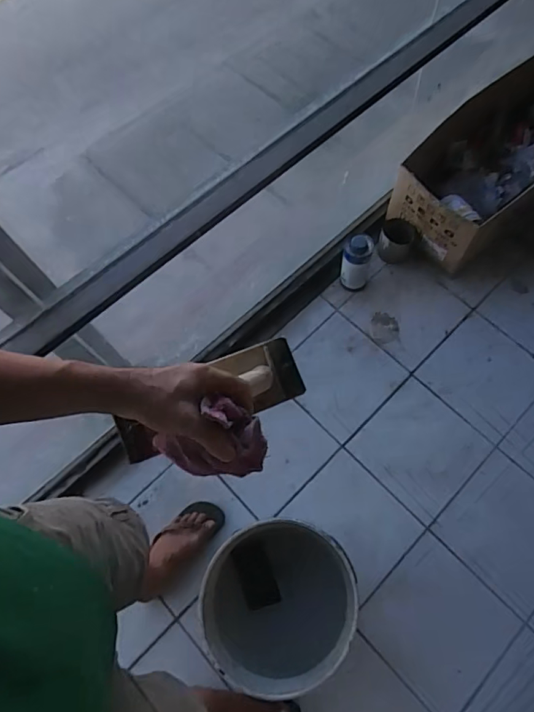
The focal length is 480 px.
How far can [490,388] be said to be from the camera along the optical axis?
139.4 centimetres

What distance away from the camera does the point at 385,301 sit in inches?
59.03

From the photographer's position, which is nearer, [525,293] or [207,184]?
[207,184]

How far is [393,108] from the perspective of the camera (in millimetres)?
1675

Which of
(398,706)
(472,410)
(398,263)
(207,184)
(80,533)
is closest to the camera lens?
(80,533)

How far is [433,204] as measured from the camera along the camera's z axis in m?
1.317

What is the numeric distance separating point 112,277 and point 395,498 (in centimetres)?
91.1

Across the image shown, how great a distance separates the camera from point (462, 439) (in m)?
1.334

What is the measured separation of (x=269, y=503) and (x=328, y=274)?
2.329ft

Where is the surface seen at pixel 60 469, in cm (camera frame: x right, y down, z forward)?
(-55.2, 30.4, 133.4)

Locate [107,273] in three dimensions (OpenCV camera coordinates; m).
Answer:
(-0.291, -0.152, 0.894)

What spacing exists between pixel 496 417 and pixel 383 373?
33.9cm

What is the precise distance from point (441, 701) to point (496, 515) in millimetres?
447

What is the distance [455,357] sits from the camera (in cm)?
143.1

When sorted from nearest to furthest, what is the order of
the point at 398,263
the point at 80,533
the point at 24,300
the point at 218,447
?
the point at 218,447 → the point at 80,533 → the point at 24,300 → the point at 398,263

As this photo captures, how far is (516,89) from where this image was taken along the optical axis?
1.613 meters

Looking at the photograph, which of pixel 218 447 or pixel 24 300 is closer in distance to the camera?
pixel 218 447

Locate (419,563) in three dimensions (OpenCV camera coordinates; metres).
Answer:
(0.390, 0.528, 1.227)

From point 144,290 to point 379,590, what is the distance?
169.0 centimetres

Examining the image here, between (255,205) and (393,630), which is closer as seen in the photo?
(393,630)

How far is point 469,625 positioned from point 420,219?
43.08 inches

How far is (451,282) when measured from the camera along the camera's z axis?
150.1 cm

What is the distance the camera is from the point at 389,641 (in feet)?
3.877
